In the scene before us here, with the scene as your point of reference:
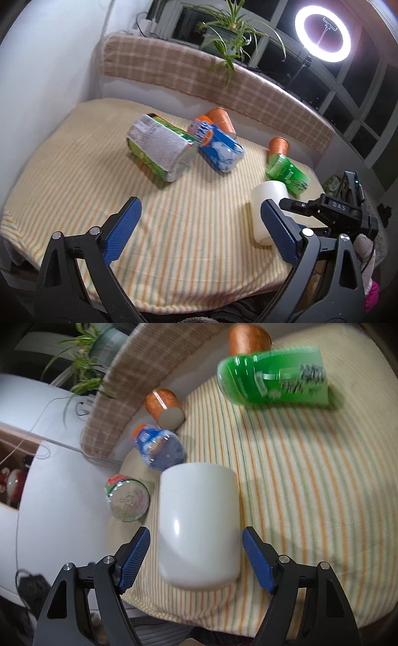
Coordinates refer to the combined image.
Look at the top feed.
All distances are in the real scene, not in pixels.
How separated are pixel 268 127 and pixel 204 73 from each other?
281 mm

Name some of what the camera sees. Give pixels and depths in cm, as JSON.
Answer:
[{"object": "striped tablecloth", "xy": [75, 174], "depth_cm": 18.5}, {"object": "green-labelled bottle", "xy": [161, 151], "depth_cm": 21.0}, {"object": "checked backrest", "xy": [199, 74], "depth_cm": 38.5}, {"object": "green bottle", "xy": [286, 171], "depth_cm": 33.2}, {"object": "blue bottle", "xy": [216, 146], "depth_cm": 29.5}]

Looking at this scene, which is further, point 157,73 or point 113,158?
point 157,73

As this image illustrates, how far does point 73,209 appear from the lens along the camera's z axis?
0.149 meters

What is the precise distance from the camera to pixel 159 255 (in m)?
0.161

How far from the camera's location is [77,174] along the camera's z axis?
187mm

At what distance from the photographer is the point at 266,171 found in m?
0.380

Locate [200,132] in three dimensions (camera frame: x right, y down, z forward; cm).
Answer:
(0.1, -5.1, 31.9)

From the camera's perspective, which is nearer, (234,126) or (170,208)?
(170,208)

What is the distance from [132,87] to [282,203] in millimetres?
483

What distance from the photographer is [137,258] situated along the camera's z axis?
148 mm

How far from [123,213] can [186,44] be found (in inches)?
46.21

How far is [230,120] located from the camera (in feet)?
1.564

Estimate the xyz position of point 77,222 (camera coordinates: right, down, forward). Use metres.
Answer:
(-0.161, 0.087, 0.141)

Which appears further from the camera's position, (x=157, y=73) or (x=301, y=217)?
(x=157, y=73)

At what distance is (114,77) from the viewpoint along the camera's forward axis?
38.0 centimetres

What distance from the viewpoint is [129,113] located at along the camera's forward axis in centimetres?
35.4

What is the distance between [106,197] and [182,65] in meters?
0.372
